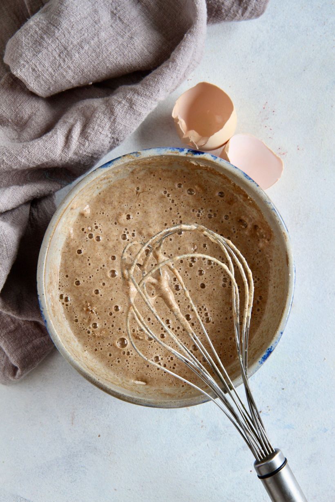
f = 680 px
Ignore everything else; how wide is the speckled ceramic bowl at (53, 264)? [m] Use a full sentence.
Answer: Width-wise, the speckled ceramic bowl at (53, 264) comes in at 0.172 metres.
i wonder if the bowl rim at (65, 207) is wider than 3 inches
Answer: Yes
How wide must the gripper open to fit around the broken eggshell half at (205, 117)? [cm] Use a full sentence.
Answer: The breadth of the broken eggshell half at (205, 117) is about 4.5 centimetres.
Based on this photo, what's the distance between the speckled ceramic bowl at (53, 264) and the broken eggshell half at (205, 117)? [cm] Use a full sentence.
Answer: The distance from the speckled ceramic bowl at (53, 264) to the broken eggshell half at (205, 117) is 15.7 centimetres.
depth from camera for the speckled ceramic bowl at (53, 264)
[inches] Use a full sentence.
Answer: The camera sees the speckled ceramic bowl at (53, 264) at a depth of 18.4 inches.
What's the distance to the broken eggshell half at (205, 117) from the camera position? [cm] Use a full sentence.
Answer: Relative to the camera, the broken eggshell half at (205, 117) sits at a depth of 50.6 centimetres.
